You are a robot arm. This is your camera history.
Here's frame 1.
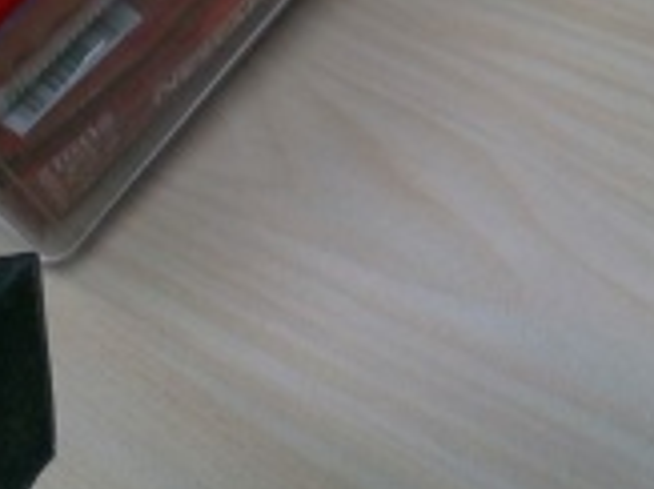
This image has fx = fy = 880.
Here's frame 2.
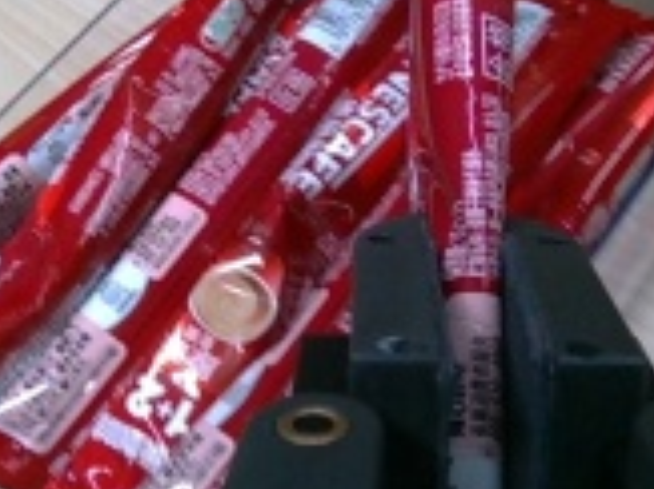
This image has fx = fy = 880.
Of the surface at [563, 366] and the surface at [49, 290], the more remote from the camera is the surface at [49, 290].
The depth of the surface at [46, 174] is 18.4 cm.
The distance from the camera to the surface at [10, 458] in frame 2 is 16.1 cm.
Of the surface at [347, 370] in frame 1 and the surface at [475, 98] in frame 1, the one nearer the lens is the surface at [347, 370] in frame 1.
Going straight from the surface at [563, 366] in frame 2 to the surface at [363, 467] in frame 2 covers 1.9 cm.
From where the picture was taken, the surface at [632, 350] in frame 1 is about 17.0 cm away.
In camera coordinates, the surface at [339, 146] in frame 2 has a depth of 17.3 cm.
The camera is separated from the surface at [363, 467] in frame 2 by 6.4 cm.
